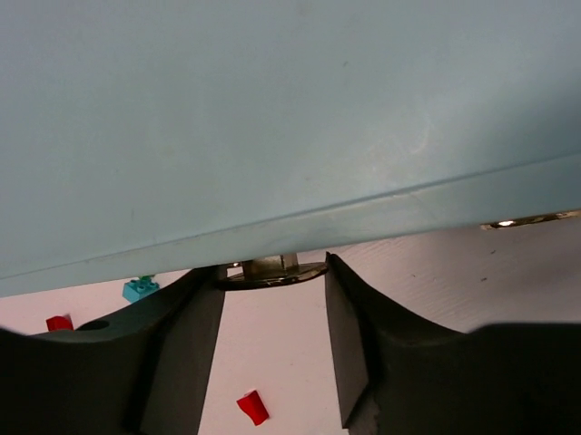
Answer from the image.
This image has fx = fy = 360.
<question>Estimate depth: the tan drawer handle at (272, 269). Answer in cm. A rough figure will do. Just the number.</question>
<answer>12</answer>
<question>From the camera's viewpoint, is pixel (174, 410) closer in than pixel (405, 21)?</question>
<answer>nope</answer>
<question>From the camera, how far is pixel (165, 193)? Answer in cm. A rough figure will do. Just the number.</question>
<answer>9</answer>
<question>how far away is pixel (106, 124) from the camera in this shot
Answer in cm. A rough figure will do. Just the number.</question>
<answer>11</answer>
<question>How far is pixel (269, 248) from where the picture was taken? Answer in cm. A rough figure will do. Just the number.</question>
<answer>8</answer>
